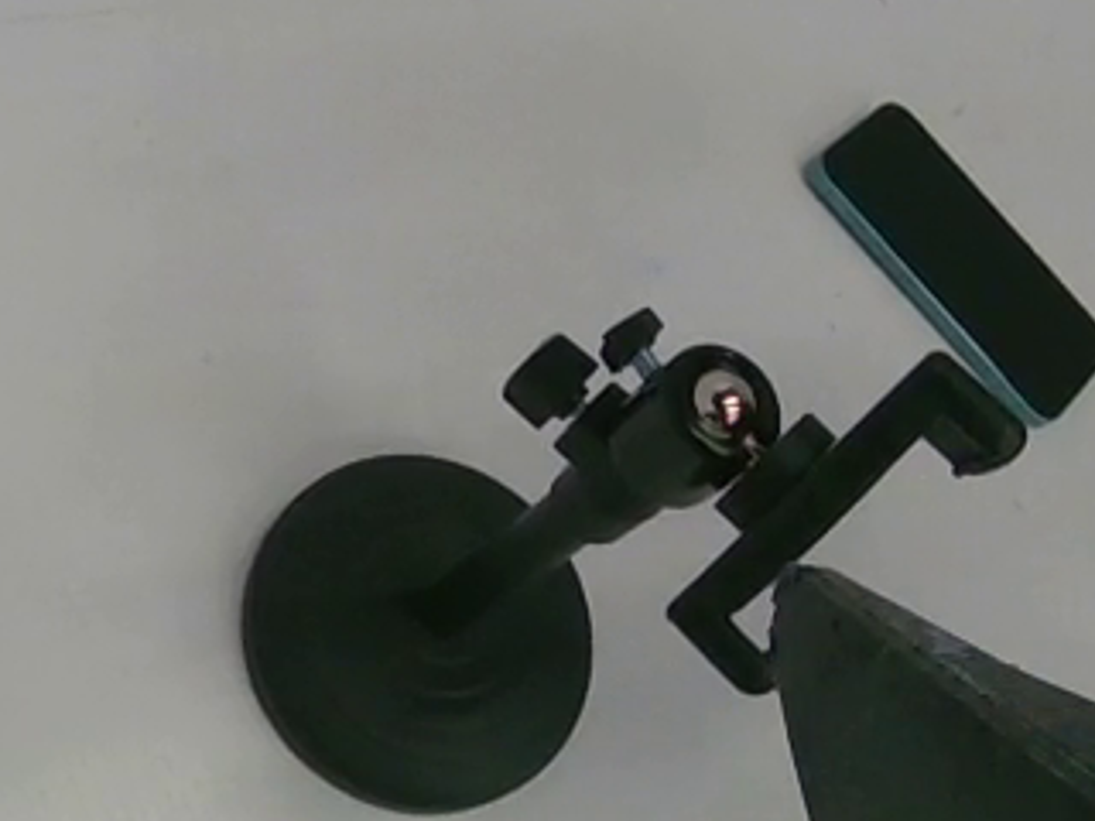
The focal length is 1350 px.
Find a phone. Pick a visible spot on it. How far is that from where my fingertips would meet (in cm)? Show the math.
Where the fingertips would meet: at (371, 597), depth: about 14.9 cm
Phone: at (891, 183), depth: about 56.2 cm
Forward = object depth - fingertip depth = 56.2 - 14.9 = 41.3 cm
Right of the fingertips: about 21.4 cm
Down from the fingertips: about -12.6 cm
Straight-line distance = sqrt(forward^2 + right^2 + down^2) = sqrt(41.3^2 + 21.4^2 + (-12.6)^2) = 48.2 cm
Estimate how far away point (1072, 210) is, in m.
0.61
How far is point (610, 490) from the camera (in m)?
0.29
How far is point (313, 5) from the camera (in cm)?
50.6
